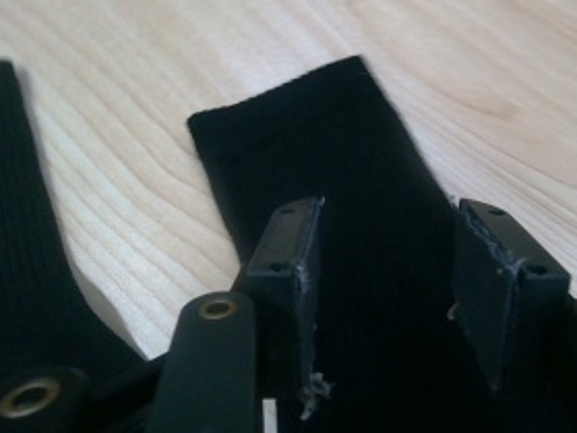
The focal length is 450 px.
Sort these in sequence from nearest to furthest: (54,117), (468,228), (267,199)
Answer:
(468,228) < (267,199) < (54,117)

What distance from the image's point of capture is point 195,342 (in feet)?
0.210

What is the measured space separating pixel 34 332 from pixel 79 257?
2.9 centimetres

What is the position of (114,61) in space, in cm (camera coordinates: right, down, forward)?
(-6.8, -6.2, 18.8)

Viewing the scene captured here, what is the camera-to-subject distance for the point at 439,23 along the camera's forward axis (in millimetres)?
180

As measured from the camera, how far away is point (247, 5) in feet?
0.629

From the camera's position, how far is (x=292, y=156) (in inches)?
6.46

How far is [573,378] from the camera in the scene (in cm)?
5.9

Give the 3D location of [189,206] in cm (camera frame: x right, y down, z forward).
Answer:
(-3.4, -0.4, 16.2)

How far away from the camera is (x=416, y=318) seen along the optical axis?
0.416 ft

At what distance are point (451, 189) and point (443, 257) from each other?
3.0 cm

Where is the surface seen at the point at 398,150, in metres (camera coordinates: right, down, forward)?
(0.040, -0.024, 0.161)

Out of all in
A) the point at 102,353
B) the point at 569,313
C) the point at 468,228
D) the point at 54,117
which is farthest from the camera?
the point at 54,117

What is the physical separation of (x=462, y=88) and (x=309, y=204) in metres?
0.103

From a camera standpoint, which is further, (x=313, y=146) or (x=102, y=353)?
(x=313, y=146)

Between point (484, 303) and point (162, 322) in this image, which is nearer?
point (484, 303)

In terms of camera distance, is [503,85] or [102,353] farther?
[503,85]

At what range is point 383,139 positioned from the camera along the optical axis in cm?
16.3

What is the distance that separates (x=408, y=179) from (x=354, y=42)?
64 millimetres

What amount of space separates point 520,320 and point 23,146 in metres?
0.174

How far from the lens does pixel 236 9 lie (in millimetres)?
192

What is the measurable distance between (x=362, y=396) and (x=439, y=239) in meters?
0.055

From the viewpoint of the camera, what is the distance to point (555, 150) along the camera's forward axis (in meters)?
0.155
